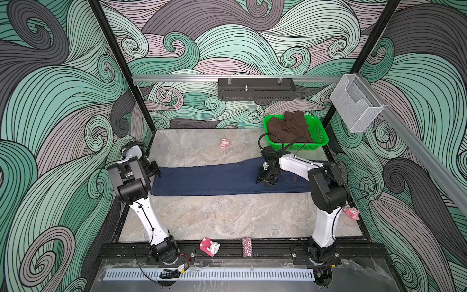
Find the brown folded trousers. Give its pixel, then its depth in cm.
(291, 129), 115.7 cm
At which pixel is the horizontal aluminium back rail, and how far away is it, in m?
(243, 78), 0.947 m
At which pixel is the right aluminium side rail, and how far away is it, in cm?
(418, 144), 62.2 cm
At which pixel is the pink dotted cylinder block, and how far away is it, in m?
(247, 249), 0.733 m
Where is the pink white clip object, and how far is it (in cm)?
(211, 248), 69.7 cm
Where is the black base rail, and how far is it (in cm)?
(230, 252), 77.1 cm
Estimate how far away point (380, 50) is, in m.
0.813
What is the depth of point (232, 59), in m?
0.919
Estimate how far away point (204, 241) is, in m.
0.773
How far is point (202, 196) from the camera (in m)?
0.929
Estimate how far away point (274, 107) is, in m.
1.175
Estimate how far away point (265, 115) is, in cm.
121.7
